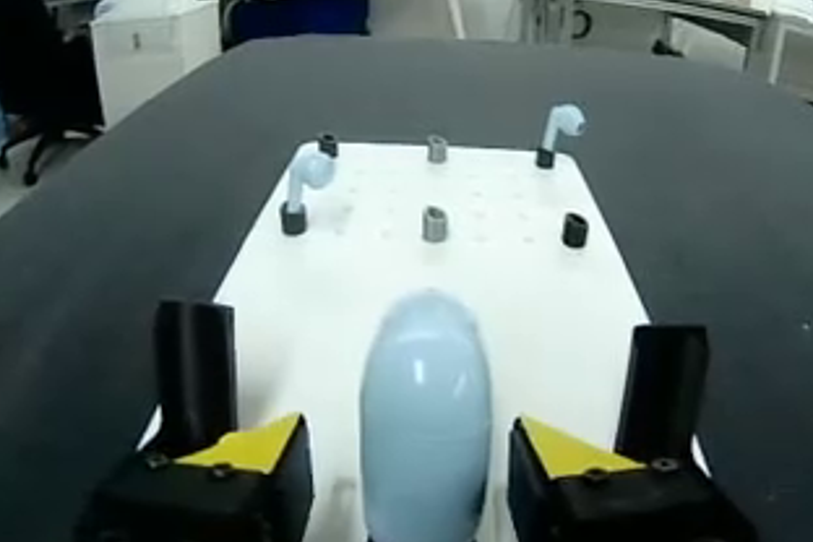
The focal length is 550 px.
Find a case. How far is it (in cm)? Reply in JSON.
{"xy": [428, 431], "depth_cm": 8.3}
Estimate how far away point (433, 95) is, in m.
0.44
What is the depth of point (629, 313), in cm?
19.1
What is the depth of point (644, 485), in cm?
7.8
